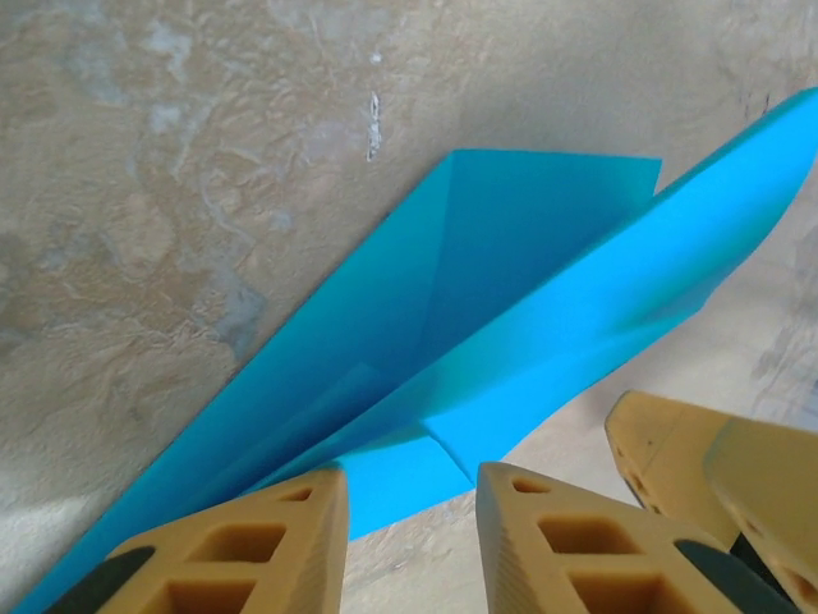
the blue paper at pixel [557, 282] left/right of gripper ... right
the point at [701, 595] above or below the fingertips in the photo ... below
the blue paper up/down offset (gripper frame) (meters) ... 0.033 up
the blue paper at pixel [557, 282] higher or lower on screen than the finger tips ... higher
